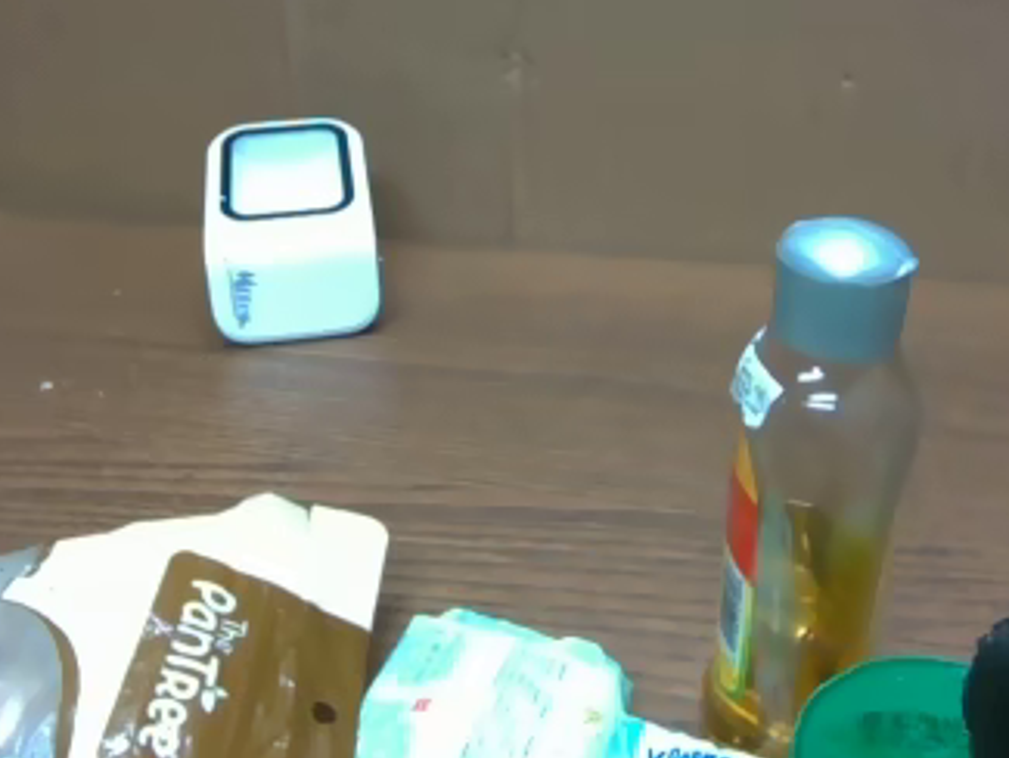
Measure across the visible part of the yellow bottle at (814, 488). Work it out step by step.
Real span ≈ 4.1 cm
Edges: (731, 481), (898, 496)
Apparent span = sqrt((898 - 731)^2 + (496 - 481)^2) = 168 px
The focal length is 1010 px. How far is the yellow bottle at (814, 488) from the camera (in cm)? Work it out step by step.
Distance from the camera = focal length * real span / apparent span = 1010 * 4.1 / 168 = 24.6 cm
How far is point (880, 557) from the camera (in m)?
0.260
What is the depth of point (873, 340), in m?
0.232
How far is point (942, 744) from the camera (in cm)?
20.3
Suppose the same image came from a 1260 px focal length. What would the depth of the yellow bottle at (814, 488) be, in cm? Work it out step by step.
Distance from the camera = focal length * real span / apparent span = 1260 * 4.1 / 168 = 30.8 cm
